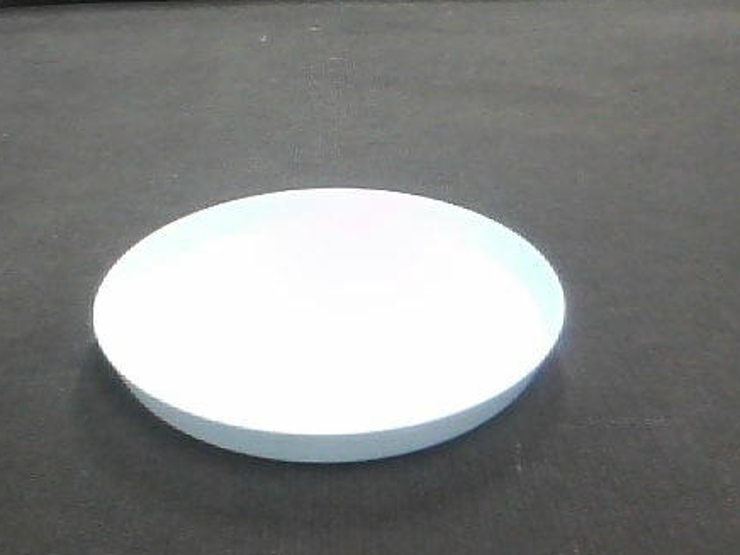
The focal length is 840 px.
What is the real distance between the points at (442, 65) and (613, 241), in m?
0.339
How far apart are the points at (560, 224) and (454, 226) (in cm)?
6.8
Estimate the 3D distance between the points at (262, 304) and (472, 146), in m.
0.235
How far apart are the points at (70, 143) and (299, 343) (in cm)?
30.4
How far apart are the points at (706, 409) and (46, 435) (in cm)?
23.1
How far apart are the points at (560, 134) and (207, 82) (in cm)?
29.7
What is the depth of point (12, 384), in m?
0.315
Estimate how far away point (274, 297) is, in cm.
36.1
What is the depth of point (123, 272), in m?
0.350
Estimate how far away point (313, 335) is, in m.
0.331
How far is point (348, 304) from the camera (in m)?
0.353
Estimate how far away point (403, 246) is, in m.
0.406
